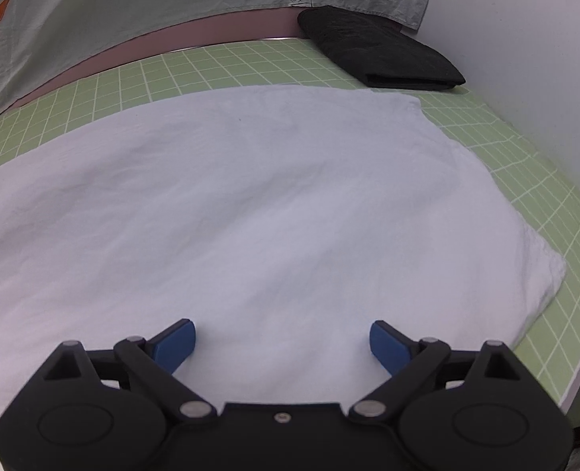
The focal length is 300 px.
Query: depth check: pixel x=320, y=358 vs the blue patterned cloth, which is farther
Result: I don't see any blue patterned cloth in this image.
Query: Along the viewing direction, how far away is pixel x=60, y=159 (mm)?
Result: 191 mm
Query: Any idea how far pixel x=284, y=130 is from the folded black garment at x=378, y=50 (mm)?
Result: 317 mm
